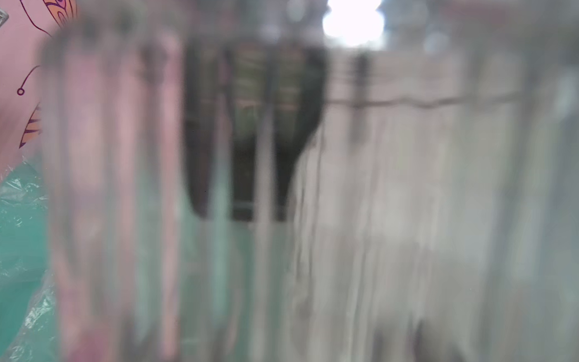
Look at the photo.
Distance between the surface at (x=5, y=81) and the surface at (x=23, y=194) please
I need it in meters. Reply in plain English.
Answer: It comes to 0.236 m.
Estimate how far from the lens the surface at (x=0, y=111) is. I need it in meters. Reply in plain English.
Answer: It's 0.406 m away.
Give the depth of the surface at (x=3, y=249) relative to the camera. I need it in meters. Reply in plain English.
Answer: Roughly 0.284 m from the viewpoint.
